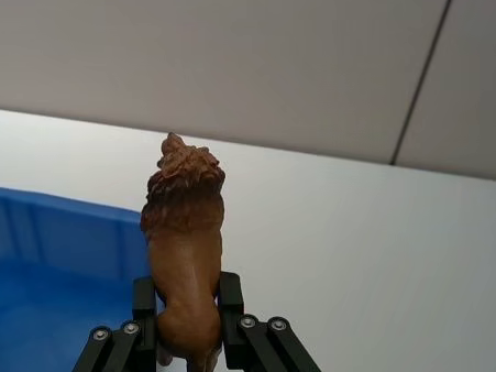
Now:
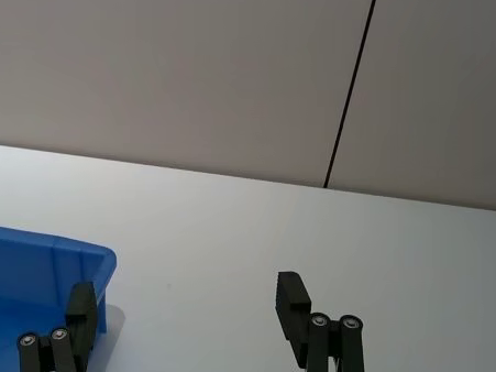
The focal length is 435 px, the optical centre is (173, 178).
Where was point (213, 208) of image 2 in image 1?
[279, 185]
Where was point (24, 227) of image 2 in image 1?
[84, 199]
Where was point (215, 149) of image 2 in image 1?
[279, 123]
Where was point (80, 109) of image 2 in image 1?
[139, 80]
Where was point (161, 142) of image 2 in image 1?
[222, 115]
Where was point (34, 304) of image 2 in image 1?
[97, 277]
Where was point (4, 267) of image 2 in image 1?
[68, 239]
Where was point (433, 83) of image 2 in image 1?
out of view
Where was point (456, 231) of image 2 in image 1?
out of view
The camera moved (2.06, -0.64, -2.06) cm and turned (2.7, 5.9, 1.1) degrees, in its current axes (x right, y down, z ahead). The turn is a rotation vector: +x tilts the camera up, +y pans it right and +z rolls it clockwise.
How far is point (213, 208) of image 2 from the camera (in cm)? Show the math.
Match in image 1: (279, 185)
Lens distortion: small
With the camera's turn undone = (279, 185) rotated by (-2.7, -5.9, -1.1) degrees = (233, 204)
Parallax in x = 233 - 213 = 20 px
Pixels from centre = 233 - 173 = 60 px
Depth = (focal length × move right - pixels from centre × move ahead) / parallax = (435 × 2.06 - 60 × (-2.06)) / 20 = (896.1 - (-123.6)) / 20 = 1019.7 / 20 = 51.0 cm
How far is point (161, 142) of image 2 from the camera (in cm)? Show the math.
Match in image 1: (222, 115)
Lens distortion: small
With the camera's turn undone = (222, 115) rotated by (-2.7, -5.9, -1.1) degrees = (176, 136)
Parallax in x = 176 - 161 = 15 px
Pixels from centre = 176 - 173 = 3 px
Depth = (focal length × move right - pixels from centre × move ahead) / parallax = (435 × 2.06 - 3 × (-2.06)) / 15 = (896.1 - (-6.18)) / 15 = 902.28 / 15 = 60.2 cm
